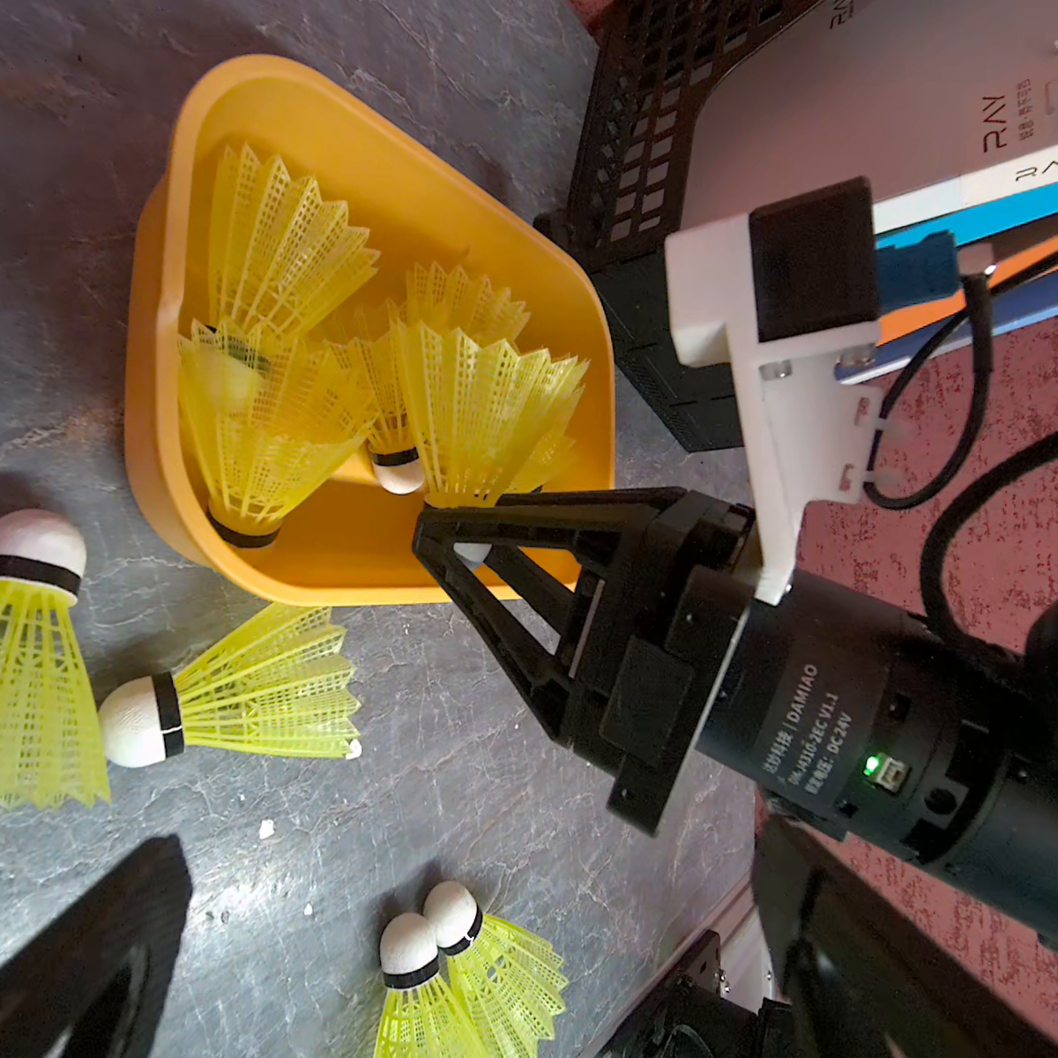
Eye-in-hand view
1. Determine the physical width of the yellow-green shuttlecock located at column 289, row 251.
Edge to edge, the yellow-green shuttlecock located at column 289, row 251 spans 57mm.
2. From this vantage point, how far off is the yellow-green shuttlecock located at column 289, row 251?
The z-distance from the camera to the yellow-green shuttlecock located at column 289, row 251 is 203mm.
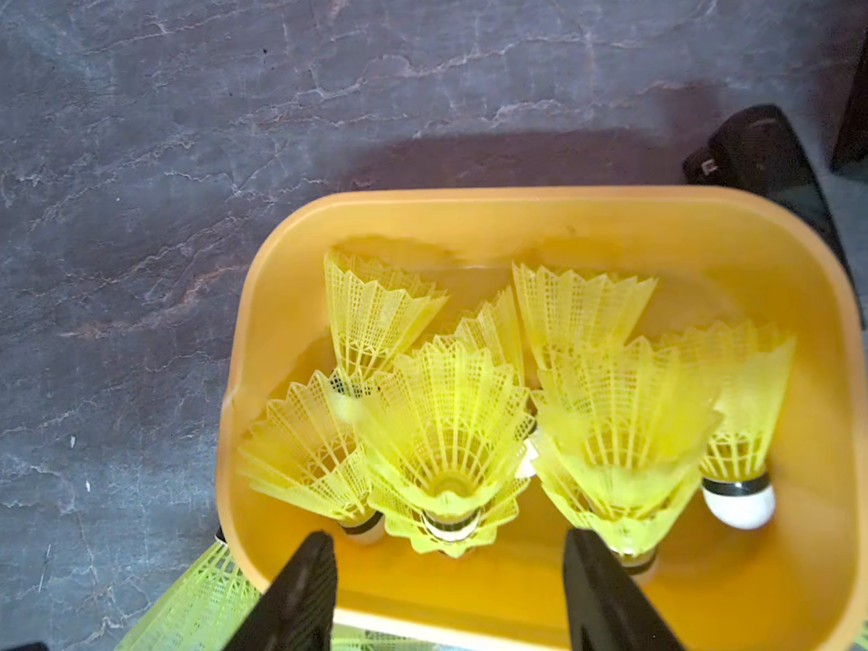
3. Determine the physical width of the corner shuttlecock located at column 444, row 423.
Edge to edge, the corner shuttlecock located at column 444, row 423 spans 62mm.
4. From this vantage point, how far off is the corner shuttlecock located at column 444, row 423?
The z-distance from the camera to the corner shuttlecock located at column 444, row 423 is 186mm.
